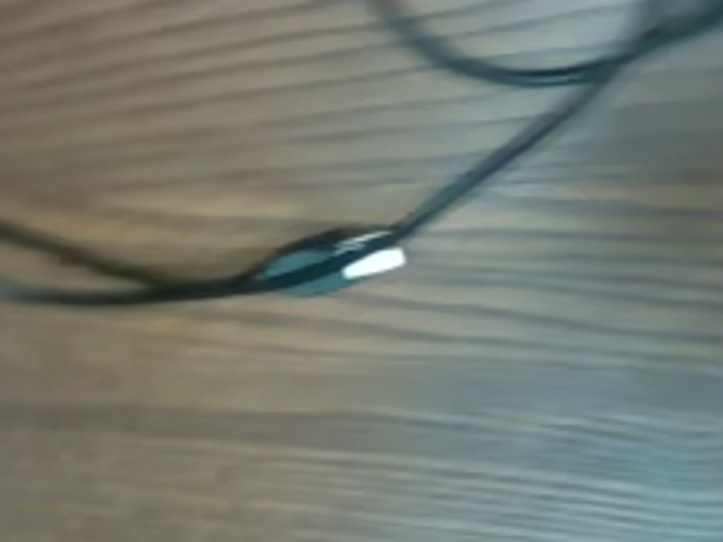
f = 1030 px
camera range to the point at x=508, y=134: 12 in
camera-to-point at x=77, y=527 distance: 15 in
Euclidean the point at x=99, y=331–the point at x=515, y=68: 7 in
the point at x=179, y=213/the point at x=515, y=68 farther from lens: the point at x=179, y=213
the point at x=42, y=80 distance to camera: 13 in
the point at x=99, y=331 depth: 14 in
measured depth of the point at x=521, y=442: 12 in
